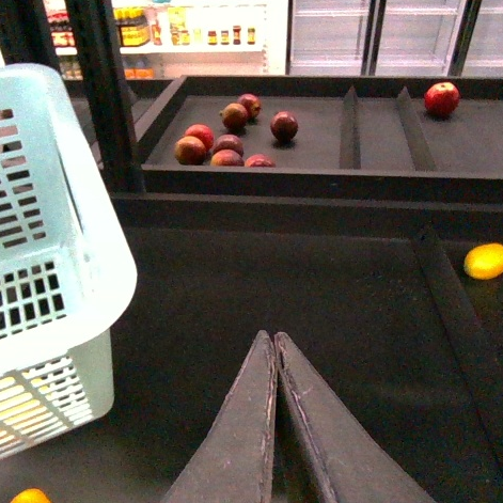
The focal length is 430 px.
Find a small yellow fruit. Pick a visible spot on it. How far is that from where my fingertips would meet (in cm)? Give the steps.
Where the fingertips would meet: pixel (271, 347), depth ≈ 10.0 cm
Small yellow fruit: pixel (487, 262), depth ≈ 71.0 cm
Forward = object depth - fingertip depth = 71.0 - 10.0 = 61.0 cm
Right of the fingertips ≈ 41.2 cm
Down from the fingertips ≈ -0.5 cm
Straight-line distance = √(forward² + right² + down²) = √(61.0² + 41.2² + (-0.5)²) = 73.6 cm
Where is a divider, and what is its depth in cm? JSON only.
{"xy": [423, 160], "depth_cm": 100.8}
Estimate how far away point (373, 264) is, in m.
0.774
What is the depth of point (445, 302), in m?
0.671
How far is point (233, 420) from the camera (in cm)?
7.2
